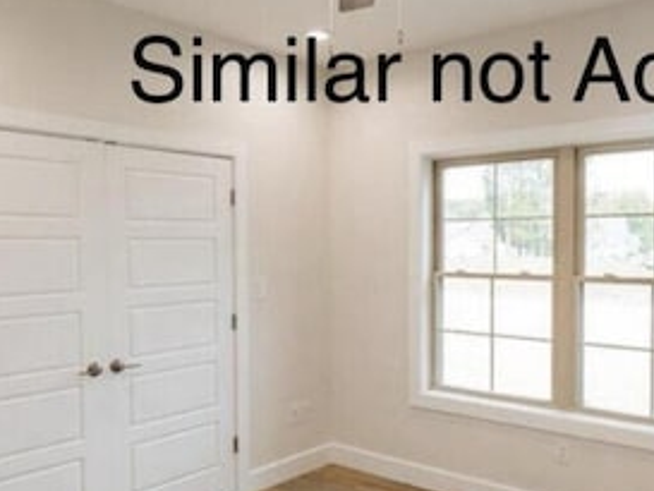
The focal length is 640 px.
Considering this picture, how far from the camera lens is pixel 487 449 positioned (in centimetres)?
366

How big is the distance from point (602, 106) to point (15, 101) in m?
2.81

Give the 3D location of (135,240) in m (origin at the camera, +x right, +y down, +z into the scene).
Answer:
(-0.98, -0.02, 3.41)

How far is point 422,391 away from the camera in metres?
3.97

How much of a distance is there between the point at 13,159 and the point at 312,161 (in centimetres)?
188

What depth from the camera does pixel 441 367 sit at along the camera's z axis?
13.3ft

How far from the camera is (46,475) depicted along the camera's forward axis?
10.1 ft

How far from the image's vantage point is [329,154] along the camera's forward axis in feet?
14.5

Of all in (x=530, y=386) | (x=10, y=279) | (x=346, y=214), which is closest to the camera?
(x=10, y=279)

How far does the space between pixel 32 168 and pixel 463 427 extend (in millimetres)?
2705

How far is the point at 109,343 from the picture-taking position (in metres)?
3.31

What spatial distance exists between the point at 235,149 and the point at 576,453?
257 cm

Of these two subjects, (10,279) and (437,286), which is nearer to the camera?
(10,279)

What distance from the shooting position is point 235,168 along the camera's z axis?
3.86 m

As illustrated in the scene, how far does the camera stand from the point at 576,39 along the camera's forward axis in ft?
10.8

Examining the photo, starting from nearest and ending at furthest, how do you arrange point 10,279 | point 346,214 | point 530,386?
1. point 10,279
2. point 530,386
3. point 346,214

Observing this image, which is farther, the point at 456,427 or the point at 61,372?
the point at 456,427

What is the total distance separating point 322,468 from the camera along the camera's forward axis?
4305 millimetres

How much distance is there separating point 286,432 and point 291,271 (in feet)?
3.43

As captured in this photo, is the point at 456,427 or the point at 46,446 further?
the point at 456,427

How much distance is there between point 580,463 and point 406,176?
1.96m

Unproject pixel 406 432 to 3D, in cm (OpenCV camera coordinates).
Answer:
(53, 121, 404)

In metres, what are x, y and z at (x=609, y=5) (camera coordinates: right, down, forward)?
(1.45, -1.21, 3.18)
